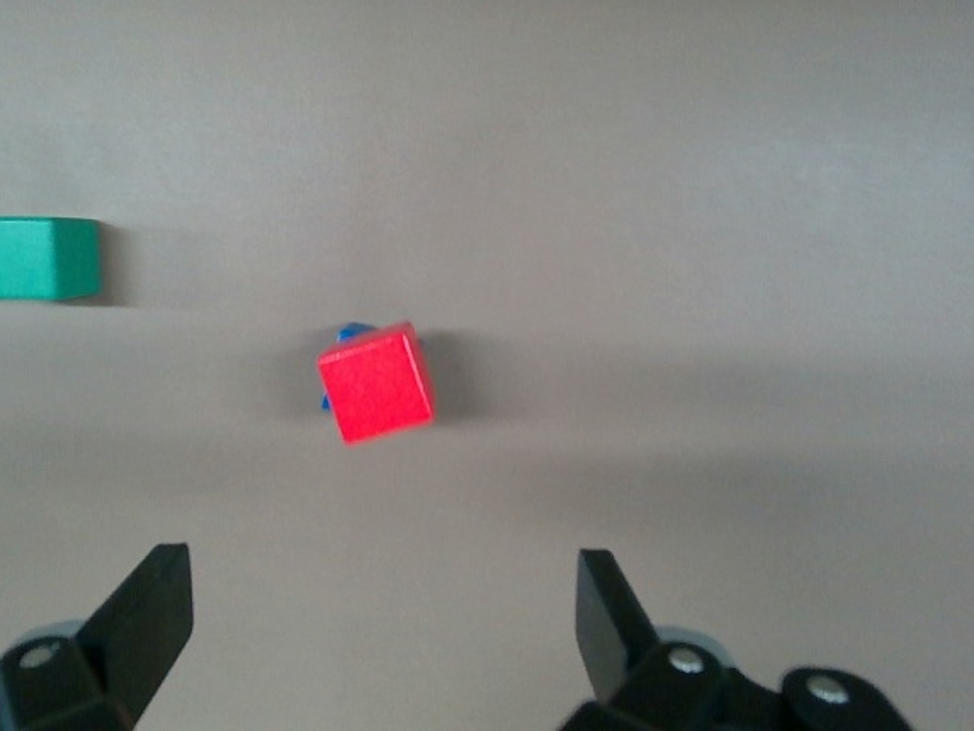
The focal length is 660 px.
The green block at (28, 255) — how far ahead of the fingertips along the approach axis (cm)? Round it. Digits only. 24
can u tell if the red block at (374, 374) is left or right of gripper left
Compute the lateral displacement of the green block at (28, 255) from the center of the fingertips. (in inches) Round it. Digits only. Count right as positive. -9
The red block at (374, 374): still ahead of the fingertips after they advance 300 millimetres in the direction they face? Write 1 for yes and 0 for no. 0
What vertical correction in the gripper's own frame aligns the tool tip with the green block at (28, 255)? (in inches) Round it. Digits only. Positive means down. -3
